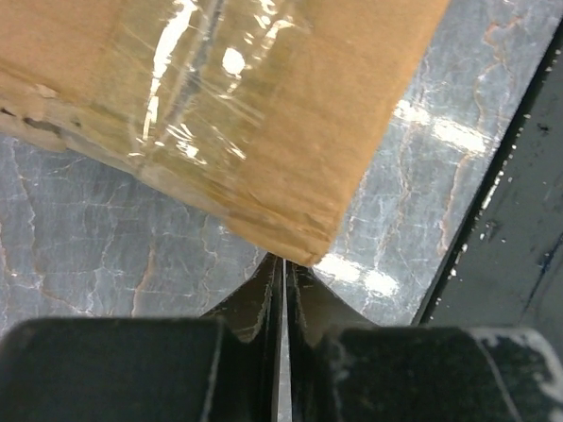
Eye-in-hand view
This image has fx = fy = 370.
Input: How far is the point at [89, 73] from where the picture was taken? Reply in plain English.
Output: It's 9.5 cm away.
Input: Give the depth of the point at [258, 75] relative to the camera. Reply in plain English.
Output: Its depth is about 9.8 cm.
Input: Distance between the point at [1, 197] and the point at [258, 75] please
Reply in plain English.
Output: Looks like 21.8 cm.
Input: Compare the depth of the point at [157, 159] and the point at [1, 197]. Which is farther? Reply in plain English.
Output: The point at [1, 197] is more distant.
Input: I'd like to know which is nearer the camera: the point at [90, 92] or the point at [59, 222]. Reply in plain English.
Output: The point at [90, 92] is nearer the lens.
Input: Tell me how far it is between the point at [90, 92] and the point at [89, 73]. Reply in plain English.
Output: approx 0.5 cm
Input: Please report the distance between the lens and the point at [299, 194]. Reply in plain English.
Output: Around 10.3 cm.
